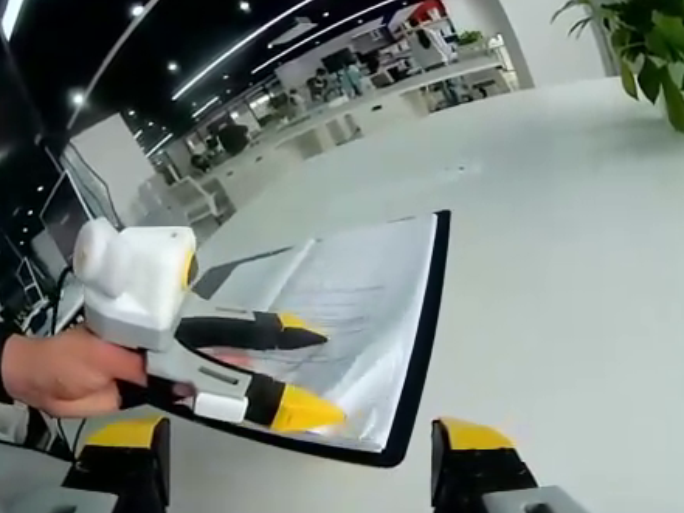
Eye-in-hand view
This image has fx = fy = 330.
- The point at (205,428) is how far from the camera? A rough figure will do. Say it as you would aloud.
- ten inches
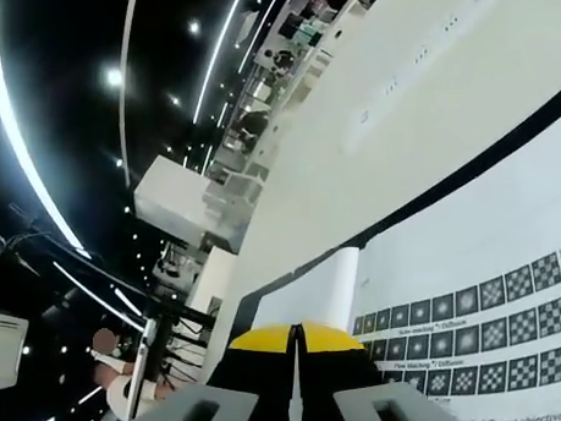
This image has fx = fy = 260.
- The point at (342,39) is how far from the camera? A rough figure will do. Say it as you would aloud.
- sixty-six inches
